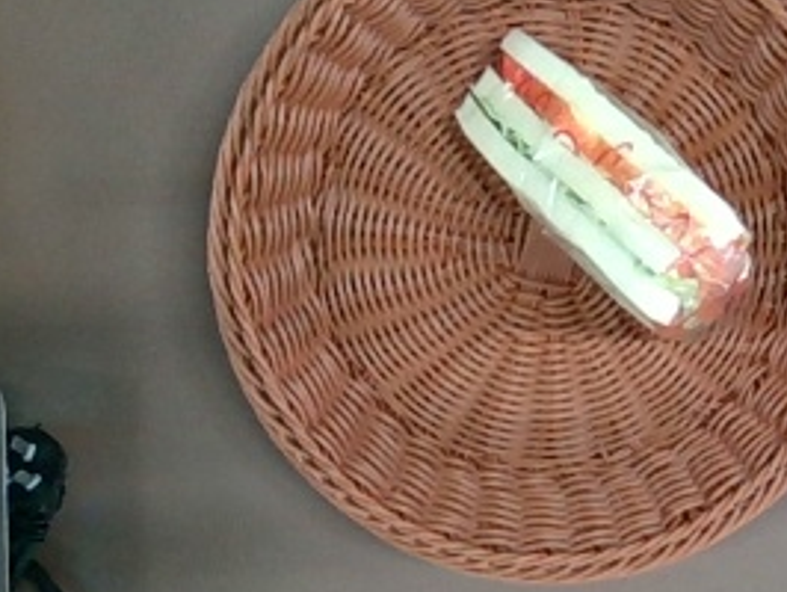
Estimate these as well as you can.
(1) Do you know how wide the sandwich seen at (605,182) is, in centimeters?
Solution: roughly 5.3 cm
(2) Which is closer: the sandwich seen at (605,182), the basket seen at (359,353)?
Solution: The closer one is the sandwich.
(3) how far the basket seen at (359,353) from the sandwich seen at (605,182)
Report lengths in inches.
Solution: roughly 6.2 in
